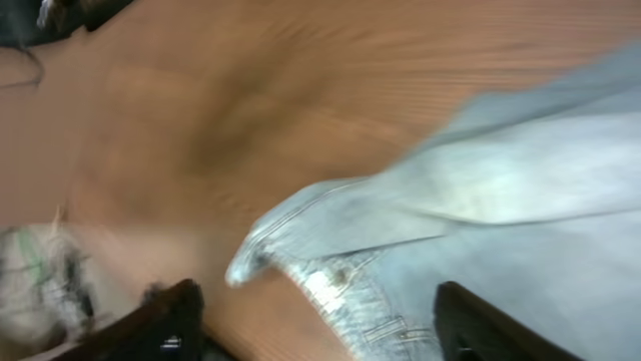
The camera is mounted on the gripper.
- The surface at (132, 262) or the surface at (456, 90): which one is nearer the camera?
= surface at (456, 90)
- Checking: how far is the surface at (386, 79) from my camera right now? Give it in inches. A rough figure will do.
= 16
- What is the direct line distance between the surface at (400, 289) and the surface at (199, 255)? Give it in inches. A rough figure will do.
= 13
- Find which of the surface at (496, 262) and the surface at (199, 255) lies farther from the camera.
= surface at (199, 255)
